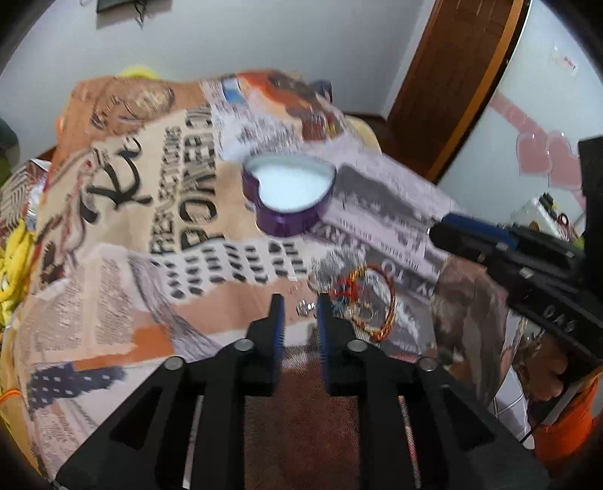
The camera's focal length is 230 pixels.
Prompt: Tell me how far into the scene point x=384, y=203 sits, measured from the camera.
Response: Around 26.5 cm

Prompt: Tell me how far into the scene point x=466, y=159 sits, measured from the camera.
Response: Around 92.1 cm

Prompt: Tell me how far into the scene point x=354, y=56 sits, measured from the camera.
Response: Around 128.1 cm

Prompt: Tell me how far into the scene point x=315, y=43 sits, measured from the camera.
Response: Around 109.8 cm

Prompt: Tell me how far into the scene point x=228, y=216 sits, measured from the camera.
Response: Around 22.1 cm

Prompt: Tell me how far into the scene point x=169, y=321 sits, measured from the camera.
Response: Around 12.1 cm

